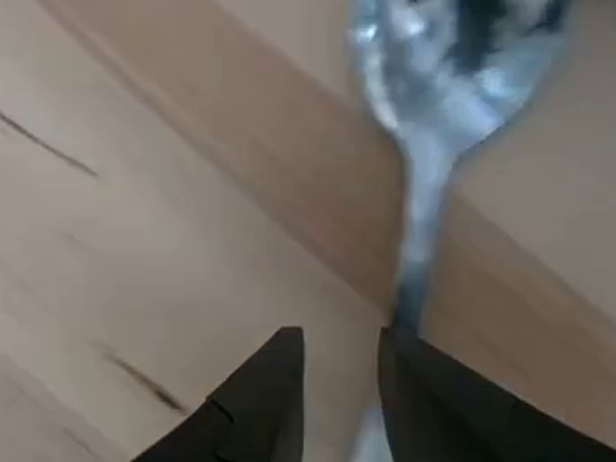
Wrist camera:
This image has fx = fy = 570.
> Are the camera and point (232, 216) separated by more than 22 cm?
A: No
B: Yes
A
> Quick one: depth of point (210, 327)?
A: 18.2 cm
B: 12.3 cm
B
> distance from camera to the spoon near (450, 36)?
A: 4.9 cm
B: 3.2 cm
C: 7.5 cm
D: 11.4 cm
D
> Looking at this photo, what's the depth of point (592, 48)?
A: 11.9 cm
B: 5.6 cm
A
